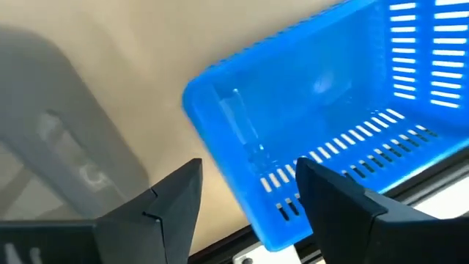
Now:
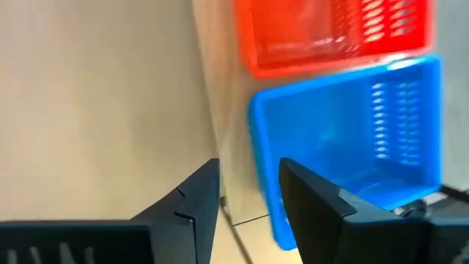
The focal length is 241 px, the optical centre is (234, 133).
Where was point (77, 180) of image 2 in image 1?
out of view
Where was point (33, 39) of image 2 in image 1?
out of view
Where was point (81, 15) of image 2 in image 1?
out of view
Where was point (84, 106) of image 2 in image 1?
out of view
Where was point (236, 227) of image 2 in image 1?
out of view
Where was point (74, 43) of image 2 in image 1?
out of view
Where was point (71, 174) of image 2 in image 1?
out of view
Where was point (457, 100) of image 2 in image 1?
out of view
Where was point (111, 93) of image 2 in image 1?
out of view
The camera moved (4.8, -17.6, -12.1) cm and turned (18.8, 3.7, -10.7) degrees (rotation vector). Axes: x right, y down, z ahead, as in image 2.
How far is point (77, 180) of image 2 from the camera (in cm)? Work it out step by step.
Match in image 1: out of view, so can't triangulate
Estimated depth ≈ 22.1 cm
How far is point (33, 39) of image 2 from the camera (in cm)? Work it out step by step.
Match in image 1: out of view, so can't triangulate
Estimated depth ≈ 19.4 cm
